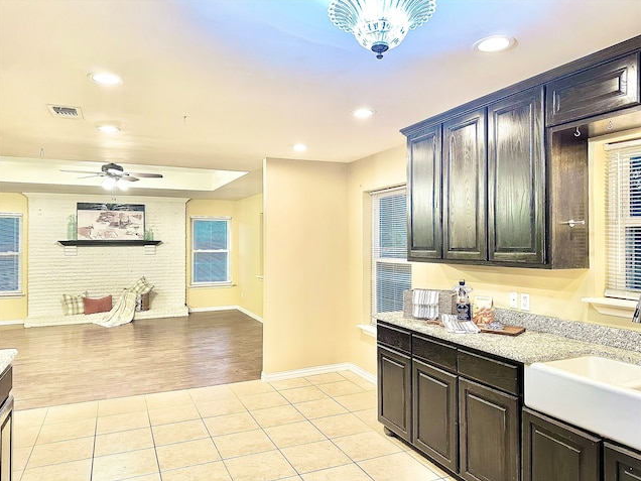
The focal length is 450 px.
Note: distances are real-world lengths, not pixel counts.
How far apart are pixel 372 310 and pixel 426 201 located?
6.22 ft

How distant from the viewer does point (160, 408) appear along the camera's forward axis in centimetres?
414

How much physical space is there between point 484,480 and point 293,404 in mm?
2054

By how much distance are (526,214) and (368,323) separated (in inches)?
105

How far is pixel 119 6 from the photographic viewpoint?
1754 mm

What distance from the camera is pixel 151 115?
322 cm

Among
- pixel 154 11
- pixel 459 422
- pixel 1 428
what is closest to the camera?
pixel 154 11

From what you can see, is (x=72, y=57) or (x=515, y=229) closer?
(x=72, y=57)

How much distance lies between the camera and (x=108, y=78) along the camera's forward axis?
2.50 m

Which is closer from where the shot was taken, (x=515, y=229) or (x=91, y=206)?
(x=515, y=229)

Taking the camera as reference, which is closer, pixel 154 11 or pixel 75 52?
pixel 154 11

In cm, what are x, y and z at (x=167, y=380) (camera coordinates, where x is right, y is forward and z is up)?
(-170, 500, -156)

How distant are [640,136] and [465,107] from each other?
3.39 ft

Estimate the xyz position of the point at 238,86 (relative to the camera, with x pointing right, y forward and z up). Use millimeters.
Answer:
(-482, 2641, 905)

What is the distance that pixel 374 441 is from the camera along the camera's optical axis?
342cm

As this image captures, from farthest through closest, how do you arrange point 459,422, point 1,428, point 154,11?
1. point 459,422
2. point 1,428
3. point 154,11

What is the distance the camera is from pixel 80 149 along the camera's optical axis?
4.30 meters

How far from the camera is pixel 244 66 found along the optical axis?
2348 mm

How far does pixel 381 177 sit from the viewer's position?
183 inches

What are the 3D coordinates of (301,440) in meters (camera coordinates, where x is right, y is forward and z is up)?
(-0.14, 3.47, -1.54)

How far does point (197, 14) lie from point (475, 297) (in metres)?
2.67

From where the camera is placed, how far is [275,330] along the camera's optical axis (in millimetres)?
4930

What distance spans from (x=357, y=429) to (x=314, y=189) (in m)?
2.59
